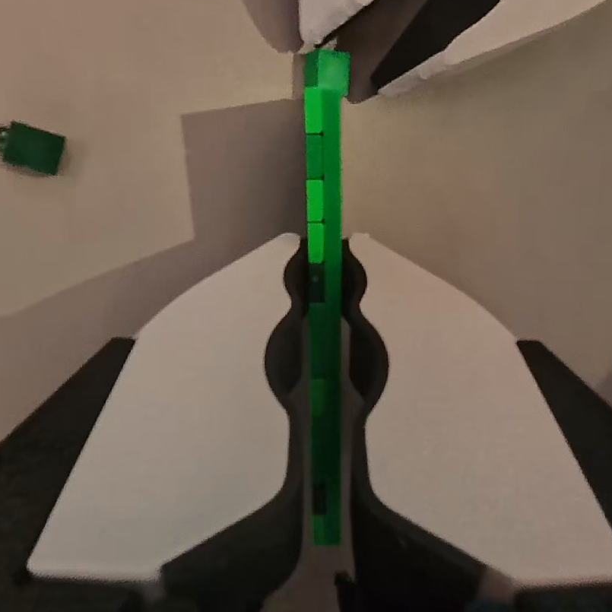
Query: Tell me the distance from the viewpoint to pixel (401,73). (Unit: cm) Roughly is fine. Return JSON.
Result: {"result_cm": 14}
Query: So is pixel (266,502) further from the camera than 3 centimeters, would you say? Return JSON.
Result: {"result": true}
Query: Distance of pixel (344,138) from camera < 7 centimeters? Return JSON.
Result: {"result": false}
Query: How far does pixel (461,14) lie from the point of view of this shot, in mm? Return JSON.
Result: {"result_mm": 124}
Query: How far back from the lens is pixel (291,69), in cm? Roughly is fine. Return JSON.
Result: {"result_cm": 14}
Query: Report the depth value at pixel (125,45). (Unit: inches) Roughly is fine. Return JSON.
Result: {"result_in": 5}
